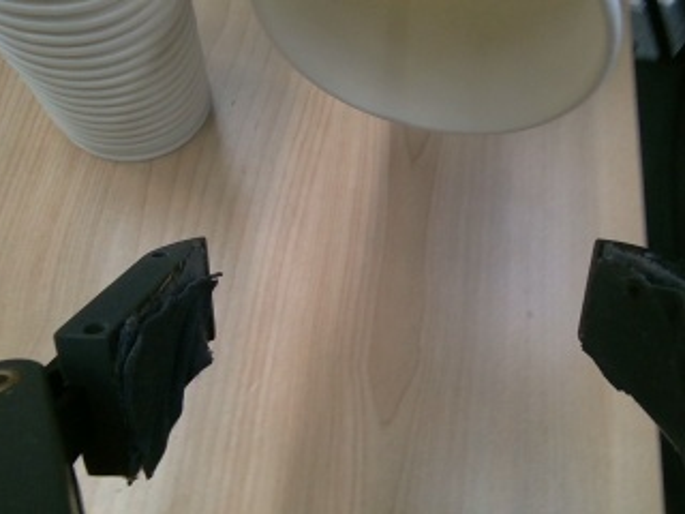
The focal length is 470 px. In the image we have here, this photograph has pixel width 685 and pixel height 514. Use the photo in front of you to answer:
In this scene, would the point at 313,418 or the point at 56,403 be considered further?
the point at 313,418

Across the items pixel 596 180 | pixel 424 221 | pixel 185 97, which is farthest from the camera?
pixel 596 180

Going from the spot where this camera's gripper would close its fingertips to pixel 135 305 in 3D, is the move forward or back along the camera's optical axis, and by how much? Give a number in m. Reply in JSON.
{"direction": "back", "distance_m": 0.039}

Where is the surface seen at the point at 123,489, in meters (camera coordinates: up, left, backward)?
(-0.088, 0.083, -0.177)

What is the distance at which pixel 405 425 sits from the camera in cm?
19.6

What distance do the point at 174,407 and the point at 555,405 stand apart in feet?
0.59

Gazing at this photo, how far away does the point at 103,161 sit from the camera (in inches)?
8.53

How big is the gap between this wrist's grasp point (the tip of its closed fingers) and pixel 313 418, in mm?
107

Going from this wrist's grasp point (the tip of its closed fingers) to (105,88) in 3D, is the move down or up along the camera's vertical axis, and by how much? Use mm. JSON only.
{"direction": "up", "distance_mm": 63}

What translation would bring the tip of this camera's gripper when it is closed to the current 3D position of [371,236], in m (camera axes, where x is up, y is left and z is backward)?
(0.012, -0.002, -0.109)

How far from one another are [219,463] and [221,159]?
135mm

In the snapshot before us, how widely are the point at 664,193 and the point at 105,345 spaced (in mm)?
296

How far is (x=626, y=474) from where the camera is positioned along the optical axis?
0.658 ft

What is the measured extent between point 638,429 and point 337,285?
0.15 m

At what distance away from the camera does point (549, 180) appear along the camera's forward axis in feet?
0.80

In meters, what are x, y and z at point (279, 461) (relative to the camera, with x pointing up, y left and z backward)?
(-0.082, 0.025, -0.186)

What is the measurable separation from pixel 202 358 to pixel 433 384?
0.13m

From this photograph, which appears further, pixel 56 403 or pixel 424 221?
pixel 424 221

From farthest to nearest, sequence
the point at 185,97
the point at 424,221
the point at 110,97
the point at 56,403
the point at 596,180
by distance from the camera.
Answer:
the point at 596,180, the point at 424,221, the point at 185,97, the point at 110,97, the point at 56,403

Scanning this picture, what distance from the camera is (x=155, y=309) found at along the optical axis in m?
0.08

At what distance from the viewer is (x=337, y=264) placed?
21.5 cm

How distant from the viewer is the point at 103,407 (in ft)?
0.22

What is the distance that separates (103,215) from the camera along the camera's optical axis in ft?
0.69

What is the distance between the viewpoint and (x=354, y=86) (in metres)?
0.13

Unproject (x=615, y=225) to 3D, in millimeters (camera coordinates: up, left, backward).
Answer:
(16, -143, -239)

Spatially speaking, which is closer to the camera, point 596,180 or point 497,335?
point 497,335

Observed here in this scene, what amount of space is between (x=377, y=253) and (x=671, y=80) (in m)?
0.26
